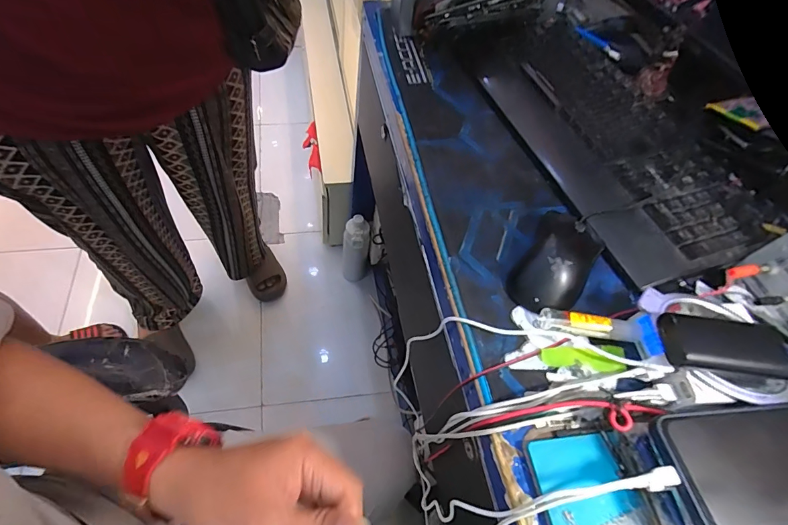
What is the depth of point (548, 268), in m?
0.377
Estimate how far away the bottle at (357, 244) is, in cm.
120.8
